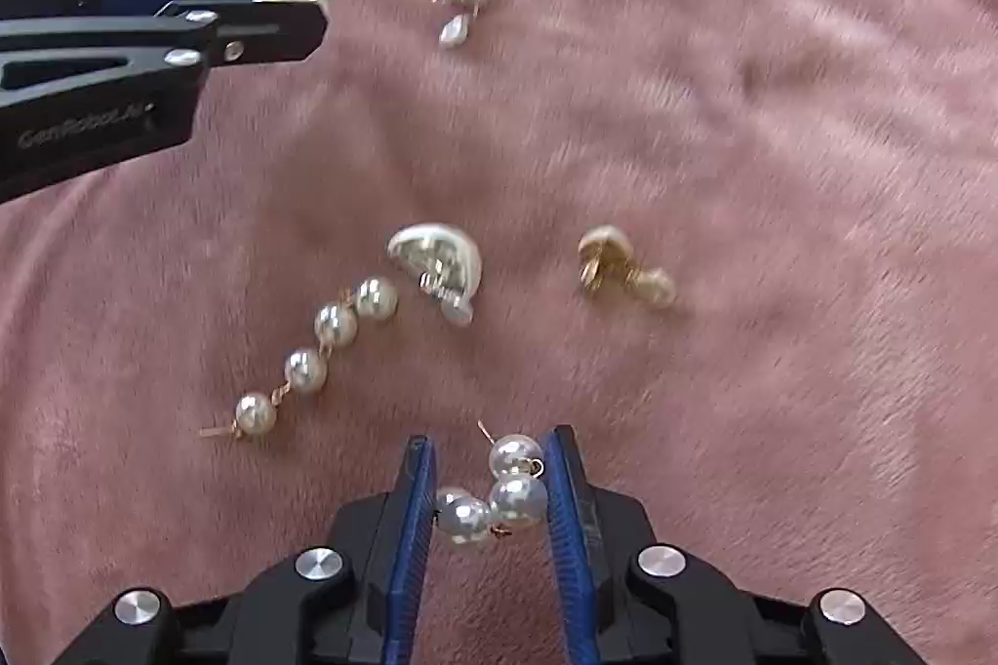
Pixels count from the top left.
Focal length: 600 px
I'd like to know the width of the pearl earring seen at x=441, y=256. -> 26 mm
The pearl earring seen at x=441, y=256 to the sparkly earring seen at x=609, y=256, how far? -> 44 mm
What's the depth to the sparkly earring seen at x=609, y=256? -> 151 mm
